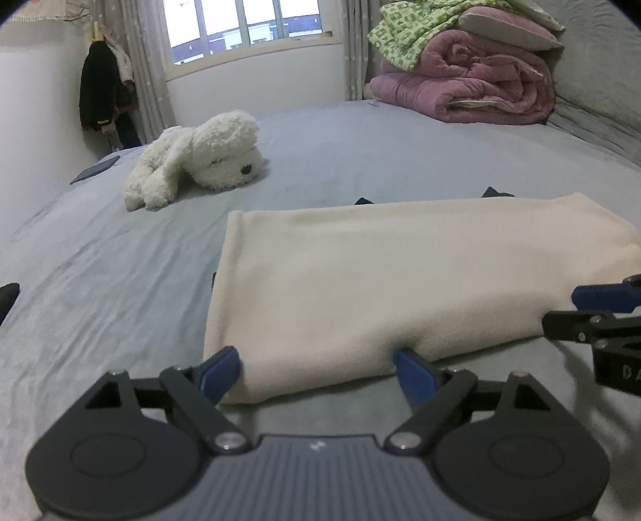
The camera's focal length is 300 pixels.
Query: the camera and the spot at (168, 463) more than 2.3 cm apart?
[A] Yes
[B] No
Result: A
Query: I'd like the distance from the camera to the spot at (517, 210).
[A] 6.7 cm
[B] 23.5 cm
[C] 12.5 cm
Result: B
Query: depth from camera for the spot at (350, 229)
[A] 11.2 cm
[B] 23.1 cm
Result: B
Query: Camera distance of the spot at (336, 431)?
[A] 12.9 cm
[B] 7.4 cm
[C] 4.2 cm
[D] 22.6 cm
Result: A
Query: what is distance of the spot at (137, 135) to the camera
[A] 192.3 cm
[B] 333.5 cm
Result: A
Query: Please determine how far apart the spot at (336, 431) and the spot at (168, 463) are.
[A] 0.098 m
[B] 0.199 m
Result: A
